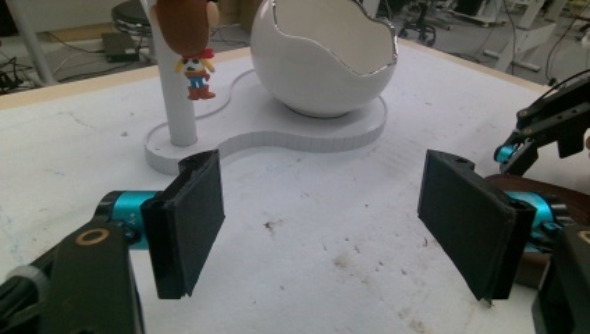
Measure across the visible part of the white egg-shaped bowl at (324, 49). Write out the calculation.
True size ≈ 12.9 cm
Edge pixels: (252, 59), (395, 59)
Size in pixels = 395 - 252 = 143 px
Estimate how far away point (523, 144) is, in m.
0.245
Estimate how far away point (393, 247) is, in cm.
19.5
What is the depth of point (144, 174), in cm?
21.9
